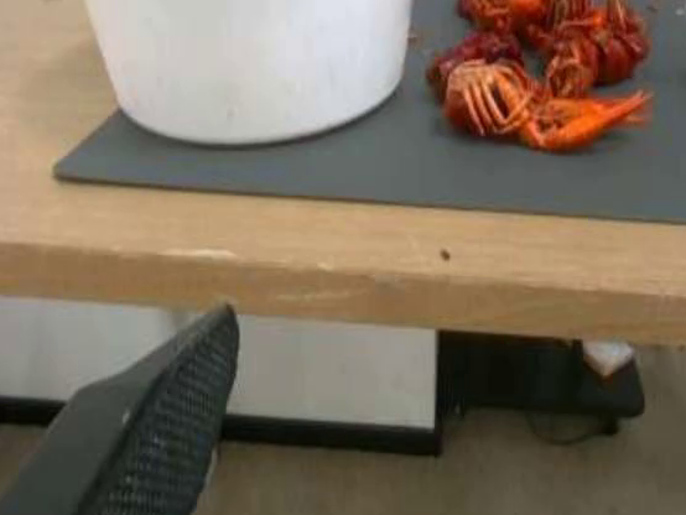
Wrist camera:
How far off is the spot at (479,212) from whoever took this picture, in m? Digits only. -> 0.306
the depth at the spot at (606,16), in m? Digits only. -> 0.444
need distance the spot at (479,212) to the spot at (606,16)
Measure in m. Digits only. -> 0.229
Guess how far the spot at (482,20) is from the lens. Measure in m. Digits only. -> 0.500
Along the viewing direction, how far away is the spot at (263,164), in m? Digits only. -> 0.352
